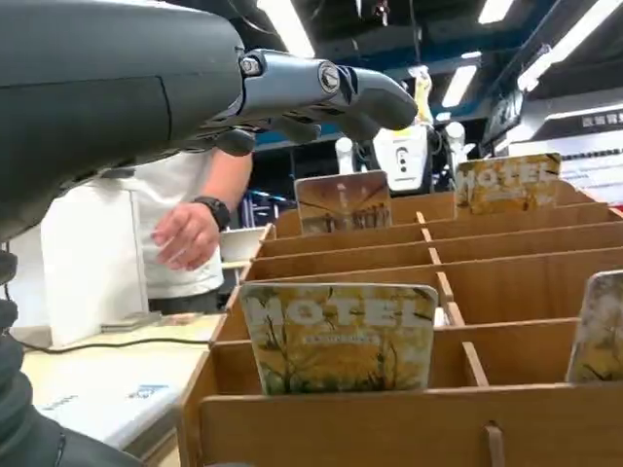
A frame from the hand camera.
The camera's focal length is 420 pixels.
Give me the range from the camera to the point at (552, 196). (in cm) 23.9
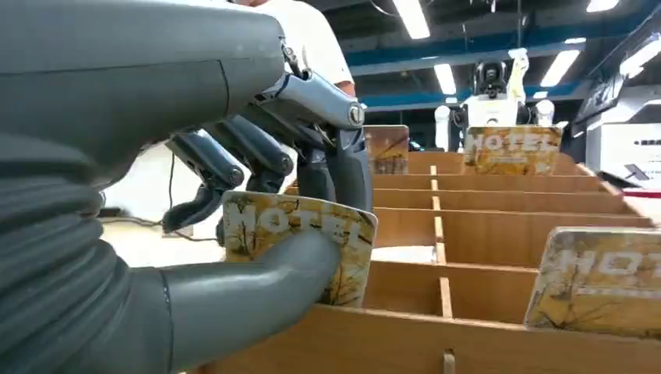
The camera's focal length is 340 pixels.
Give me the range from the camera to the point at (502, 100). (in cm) 180.2
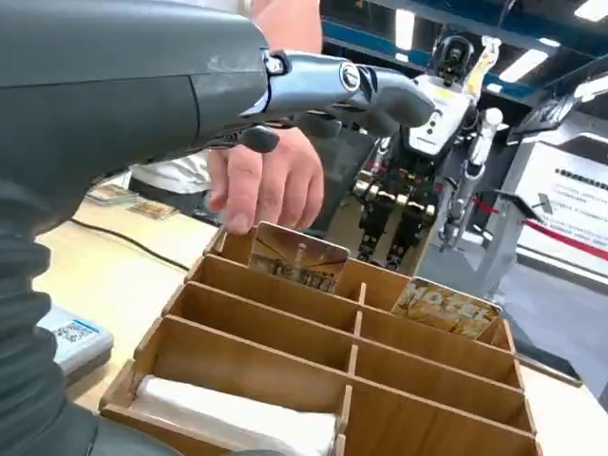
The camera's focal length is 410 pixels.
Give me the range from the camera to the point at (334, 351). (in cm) 23.8
